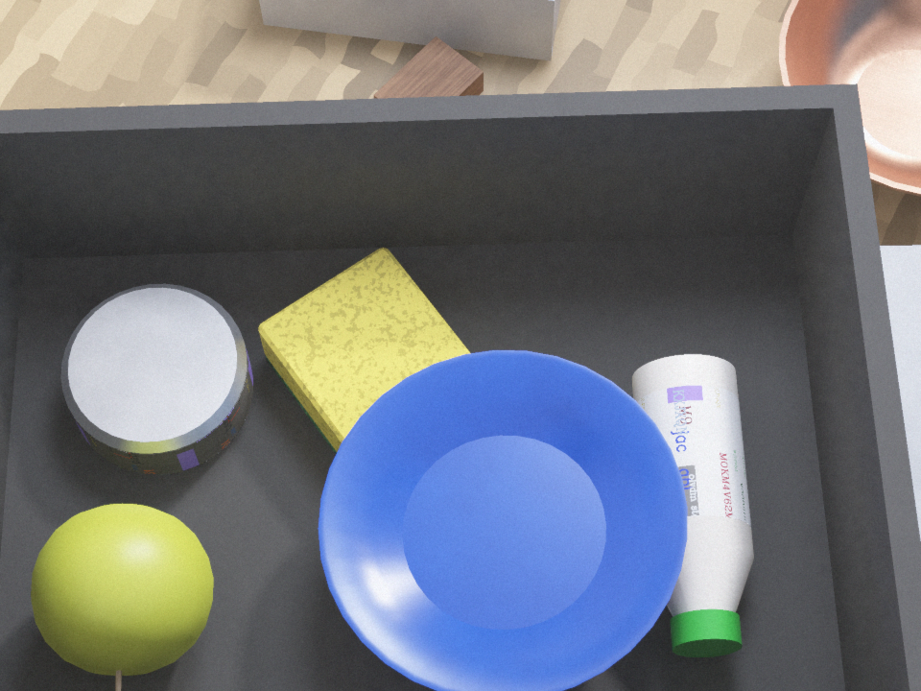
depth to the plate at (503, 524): 80 cm.
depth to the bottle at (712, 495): 80 cm.
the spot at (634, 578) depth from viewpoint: 78 cm.
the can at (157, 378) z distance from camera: 84 cm.
